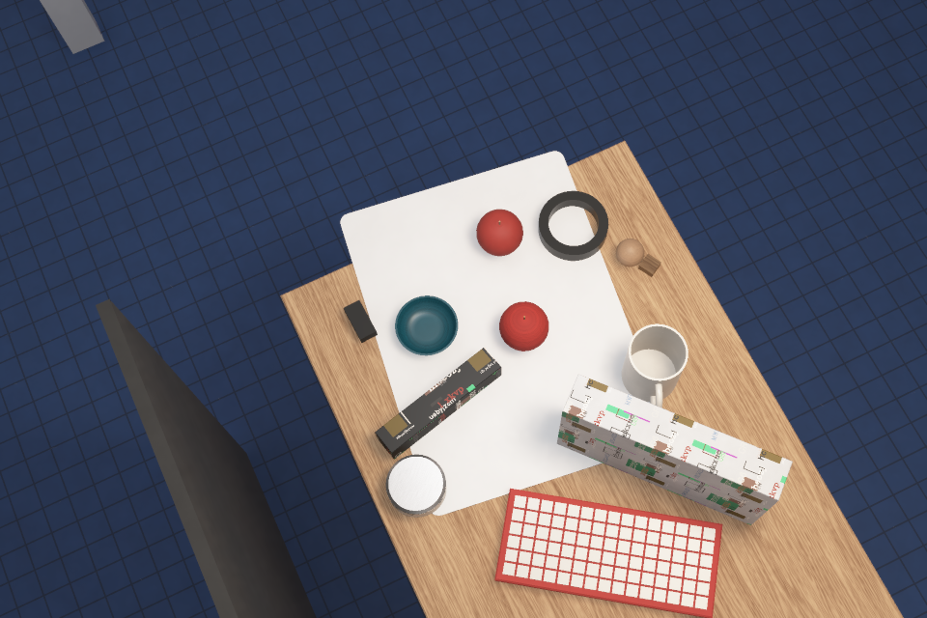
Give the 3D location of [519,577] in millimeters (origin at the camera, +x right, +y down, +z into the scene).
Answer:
(77, 372, 1713)

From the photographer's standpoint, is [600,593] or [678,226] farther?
[678,226]

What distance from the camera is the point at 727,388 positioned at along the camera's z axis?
181.0 centimetres

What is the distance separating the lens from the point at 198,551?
1.55 meters

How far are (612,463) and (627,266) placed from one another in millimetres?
304

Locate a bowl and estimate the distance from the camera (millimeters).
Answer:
(426, 325), 1850 millimeters

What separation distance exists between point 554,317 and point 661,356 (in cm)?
16.9

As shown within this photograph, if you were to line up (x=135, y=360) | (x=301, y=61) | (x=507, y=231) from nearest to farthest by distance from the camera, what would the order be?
(x=135, y=360) < (x=507, y=231) < (x=301, y=61)

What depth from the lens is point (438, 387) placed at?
1.78 metres

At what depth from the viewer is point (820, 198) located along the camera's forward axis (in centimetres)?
269.1

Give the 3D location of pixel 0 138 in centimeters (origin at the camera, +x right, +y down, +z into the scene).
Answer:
(-104.8, -38.6, 280.4)

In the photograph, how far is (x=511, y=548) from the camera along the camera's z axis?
1.73m

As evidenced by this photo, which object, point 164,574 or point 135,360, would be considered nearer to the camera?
point 135,360

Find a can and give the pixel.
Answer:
(416, 486)

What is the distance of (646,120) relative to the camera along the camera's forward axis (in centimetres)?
276.7

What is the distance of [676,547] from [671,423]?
219 millimetres

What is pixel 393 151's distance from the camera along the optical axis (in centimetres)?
276.2

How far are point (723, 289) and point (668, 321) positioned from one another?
82.2 cm

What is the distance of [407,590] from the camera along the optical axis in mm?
2442
